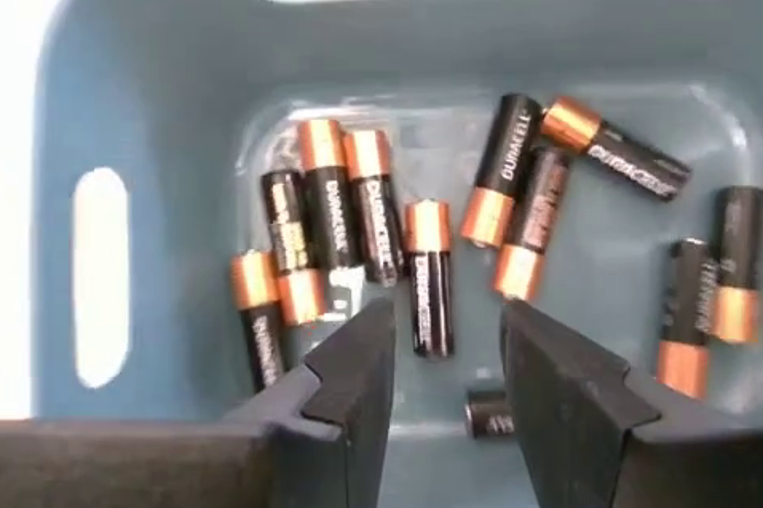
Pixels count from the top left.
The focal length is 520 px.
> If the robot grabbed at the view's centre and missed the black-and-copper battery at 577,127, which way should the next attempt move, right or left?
Right.
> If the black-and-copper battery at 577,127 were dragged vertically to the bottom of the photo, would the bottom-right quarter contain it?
Yes.
